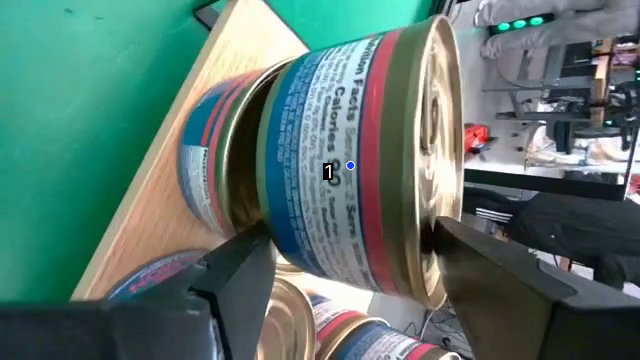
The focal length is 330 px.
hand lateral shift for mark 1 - 3 millimeters to the left
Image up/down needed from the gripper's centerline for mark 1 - Up
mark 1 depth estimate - 81 millimeters
